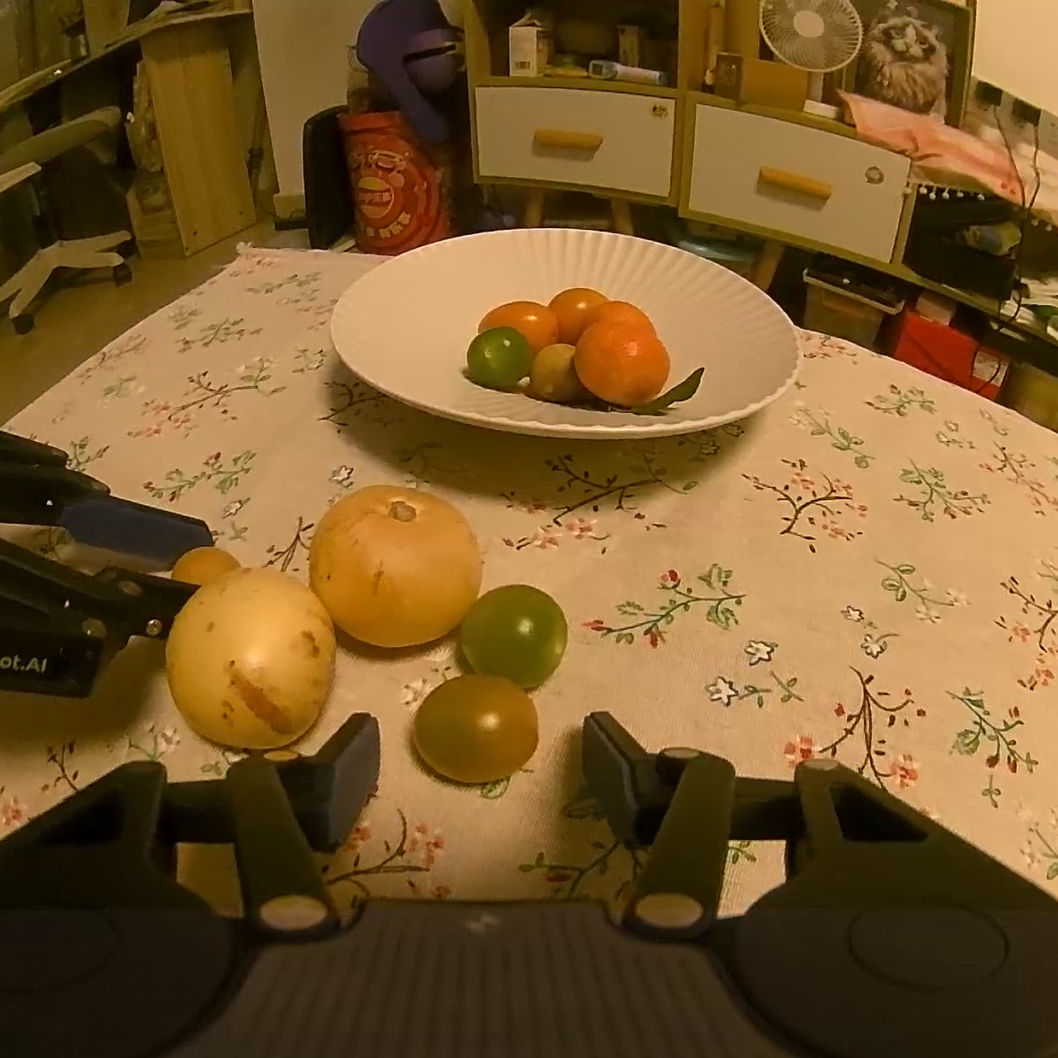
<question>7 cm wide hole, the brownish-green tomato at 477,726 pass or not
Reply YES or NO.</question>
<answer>YES</answer>
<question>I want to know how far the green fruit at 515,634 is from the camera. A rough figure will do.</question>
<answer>approx. 17 cm</answer>
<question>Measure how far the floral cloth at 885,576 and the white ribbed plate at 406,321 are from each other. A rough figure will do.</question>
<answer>approx. 24 cm</answer>
